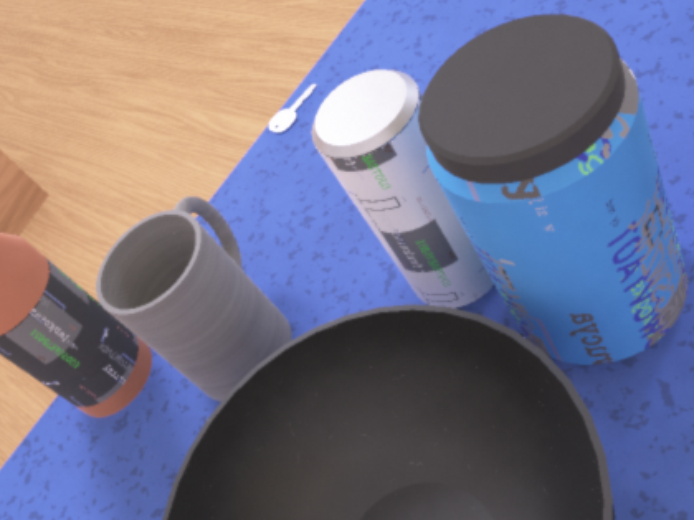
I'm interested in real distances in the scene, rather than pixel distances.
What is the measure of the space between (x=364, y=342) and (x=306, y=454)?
66mm

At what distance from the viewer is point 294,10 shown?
2178mm

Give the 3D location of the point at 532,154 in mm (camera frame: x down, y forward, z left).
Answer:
(-37, 304, -65)

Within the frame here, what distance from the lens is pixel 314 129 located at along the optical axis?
394 mm

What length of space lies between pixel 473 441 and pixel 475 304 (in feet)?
0.289

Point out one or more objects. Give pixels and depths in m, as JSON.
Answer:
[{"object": "bottle", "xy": [28, 311], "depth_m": 0.466}, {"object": "bowl", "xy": [389, 519], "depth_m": 0.406}, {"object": "jar", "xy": [557, 185], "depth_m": 0.313}, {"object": "key", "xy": [289, 114], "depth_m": 0.635}]

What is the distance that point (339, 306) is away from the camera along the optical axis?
0.506m

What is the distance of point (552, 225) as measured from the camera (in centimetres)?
32.7

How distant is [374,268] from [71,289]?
0.180 m

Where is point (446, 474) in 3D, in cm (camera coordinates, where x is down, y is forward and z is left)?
(10.3, 40.5, -4.8)

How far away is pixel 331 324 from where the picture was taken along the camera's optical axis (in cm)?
40.2

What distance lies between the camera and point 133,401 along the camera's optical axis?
1.756ft

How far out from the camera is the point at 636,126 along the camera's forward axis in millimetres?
321

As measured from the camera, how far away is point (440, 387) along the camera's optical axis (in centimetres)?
40.8
